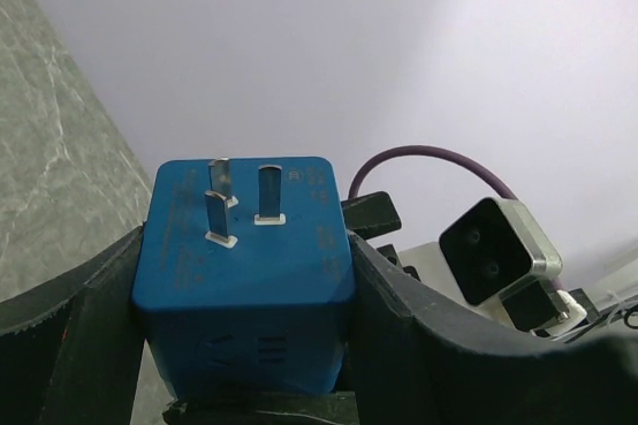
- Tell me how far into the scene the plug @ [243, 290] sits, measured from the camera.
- 0.12 m
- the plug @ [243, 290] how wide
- 0.06 m
